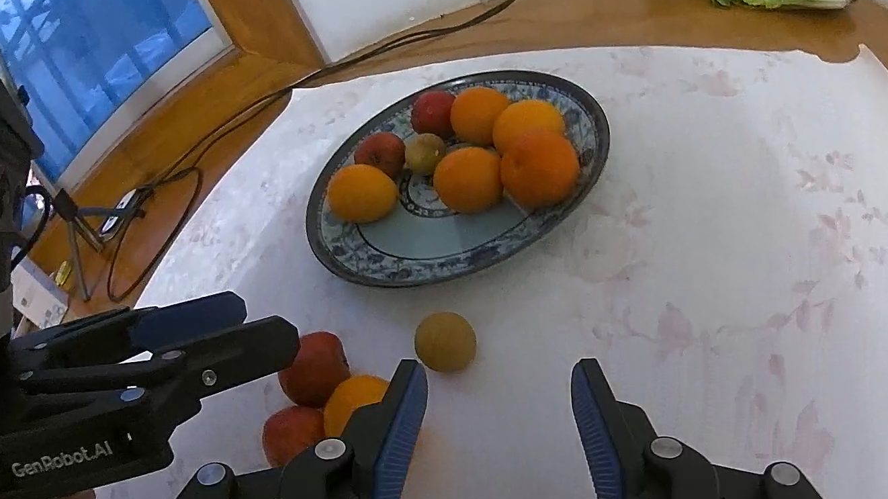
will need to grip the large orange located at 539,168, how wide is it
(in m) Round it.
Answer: Around 0.03 m across.
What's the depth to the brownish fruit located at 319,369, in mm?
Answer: Estimated at 149 mm.
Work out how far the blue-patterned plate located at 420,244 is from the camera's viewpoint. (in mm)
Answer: Somewhere near 202 mm.
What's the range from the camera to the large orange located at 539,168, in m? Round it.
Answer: It's roughly 0.17 m from the lens.
